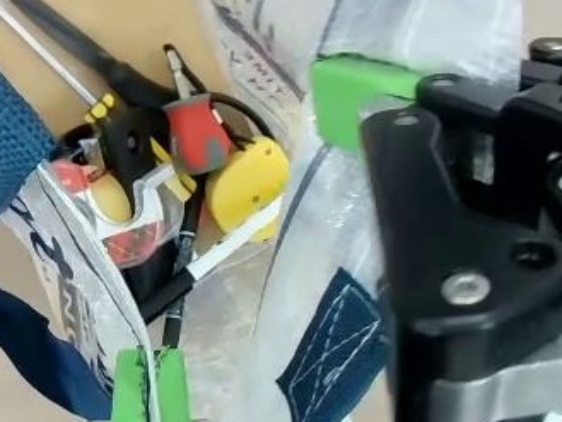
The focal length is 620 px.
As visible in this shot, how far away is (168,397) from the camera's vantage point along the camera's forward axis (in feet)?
0.423

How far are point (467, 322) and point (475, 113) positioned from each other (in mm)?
58

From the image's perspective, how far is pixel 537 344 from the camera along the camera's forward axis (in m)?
0.072

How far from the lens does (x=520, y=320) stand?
69mm

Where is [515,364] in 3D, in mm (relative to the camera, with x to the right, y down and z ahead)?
(29, 18, 71)

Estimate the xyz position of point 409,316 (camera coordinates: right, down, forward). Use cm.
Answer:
(1.5, 1.2, 7.0)

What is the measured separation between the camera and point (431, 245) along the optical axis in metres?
0.082

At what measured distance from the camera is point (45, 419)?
0.375 metres

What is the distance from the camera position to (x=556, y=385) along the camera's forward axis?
0.072 metres

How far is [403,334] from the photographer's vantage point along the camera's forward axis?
7.0cm

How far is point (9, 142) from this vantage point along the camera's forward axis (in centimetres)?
13.8

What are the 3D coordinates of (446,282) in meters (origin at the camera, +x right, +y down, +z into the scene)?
(0.021, 0.009, 0.075)

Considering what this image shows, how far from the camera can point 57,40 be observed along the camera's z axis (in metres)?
0.346
